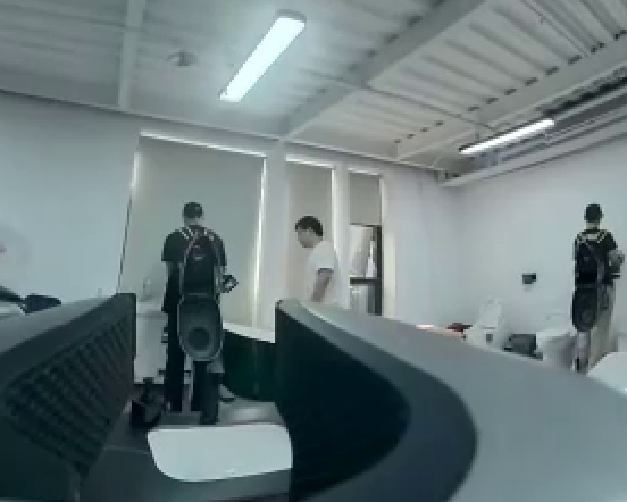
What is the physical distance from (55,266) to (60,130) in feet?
4.451

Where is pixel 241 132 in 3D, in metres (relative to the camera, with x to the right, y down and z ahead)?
(-0.752, -1.266, 3.531)

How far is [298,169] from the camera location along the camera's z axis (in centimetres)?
424.7

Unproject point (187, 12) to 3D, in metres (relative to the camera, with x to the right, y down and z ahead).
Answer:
(-0.768, -1.524, 1.742)

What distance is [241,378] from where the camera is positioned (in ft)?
10.437

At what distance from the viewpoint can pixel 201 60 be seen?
2358mm

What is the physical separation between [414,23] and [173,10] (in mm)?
1674

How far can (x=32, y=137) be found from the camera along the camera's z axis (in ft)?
8.029

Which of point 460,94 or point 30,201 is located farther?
point 460,94

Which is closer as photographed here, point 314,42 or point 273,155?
point 314,42

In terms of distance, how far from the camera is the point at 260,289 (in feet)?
12.637

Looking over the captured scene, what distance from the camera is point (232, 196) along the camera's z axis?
377.2cm

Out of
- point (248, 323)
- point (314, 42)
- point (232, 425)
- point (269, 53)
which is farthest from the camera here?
point (248, 323)

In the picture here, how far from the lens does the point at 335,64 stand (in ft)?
8.478

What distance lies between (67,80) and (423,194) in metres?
4.954

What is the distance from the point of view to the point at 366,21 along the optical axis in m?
2.023

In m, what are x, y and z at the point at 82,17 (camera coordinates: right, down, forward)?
(-1.552, -1.548, 1.607)

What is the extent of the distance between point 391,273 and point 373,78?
2.910m

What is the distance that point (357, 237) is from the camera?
4839 millimetres

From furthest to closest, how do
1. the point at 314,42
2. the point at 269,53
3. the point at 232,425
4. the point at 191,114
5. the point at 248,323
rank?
1. the point at 248,323
2. the point at 191,114
3. the point at 314,42
4. the point at 269,53
5. the point at 232,425

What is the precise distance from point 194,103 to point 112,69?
0.967 m

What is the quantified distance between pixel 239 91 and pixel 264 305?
2.315m

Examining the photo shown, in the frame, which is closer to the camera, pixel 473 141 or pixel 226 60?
pixel 226 60
